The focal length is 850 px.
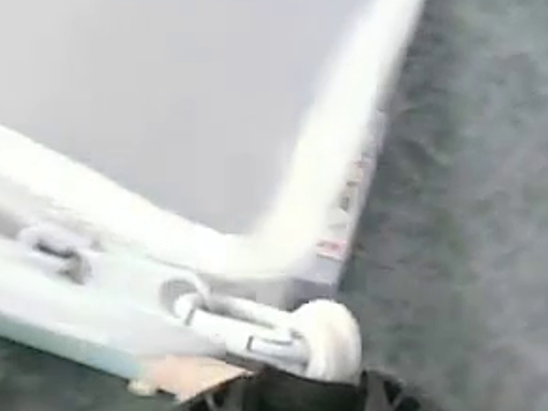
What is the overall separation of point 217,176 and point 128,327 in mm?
120

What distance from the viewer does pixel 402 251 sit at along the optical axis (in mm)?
250

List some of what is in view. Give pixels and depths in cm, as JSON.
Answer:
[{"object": "translucent white pouch", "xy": [81, 55], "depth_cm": 27.5}]

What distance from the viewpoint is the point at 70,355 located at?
23.0 cm

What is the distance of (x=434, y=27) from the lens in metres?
0.290

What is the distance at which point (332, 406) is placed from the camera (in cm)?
12.2

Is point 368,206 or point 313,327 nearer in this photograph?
point 313,327

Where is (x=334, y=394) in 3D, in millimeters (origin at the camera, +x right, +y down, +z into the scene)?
(9, 28, 123)

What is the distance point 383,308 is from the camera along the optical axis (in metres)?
0.242

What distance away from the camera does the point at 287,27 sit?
296 mm

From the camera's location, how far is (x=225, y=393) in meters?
0.122

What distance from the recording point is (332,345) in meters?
0.128

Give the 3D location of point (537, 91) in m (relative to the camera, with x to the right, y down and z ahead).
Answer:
(0.089, -0.039, 0.281)

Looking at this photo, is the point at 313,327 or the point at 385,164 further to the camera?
the point at 385,164

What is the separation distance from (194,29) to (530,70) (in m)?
0.114

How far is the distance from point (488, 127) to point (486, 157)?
1.2 centimetres

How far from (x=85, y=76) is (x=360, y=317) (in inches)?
4.46
